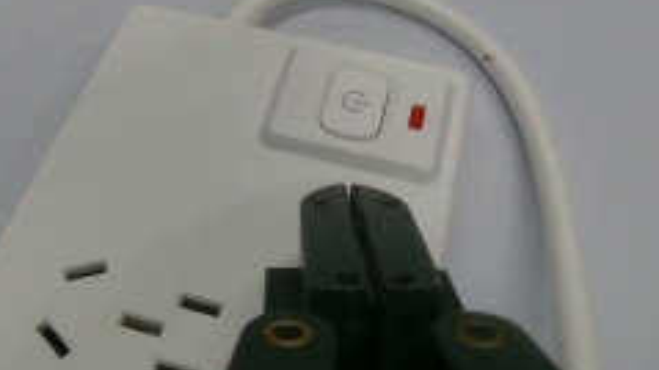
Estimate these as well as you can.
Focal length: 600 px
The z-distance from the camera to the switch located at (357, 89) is 13 centimeters.
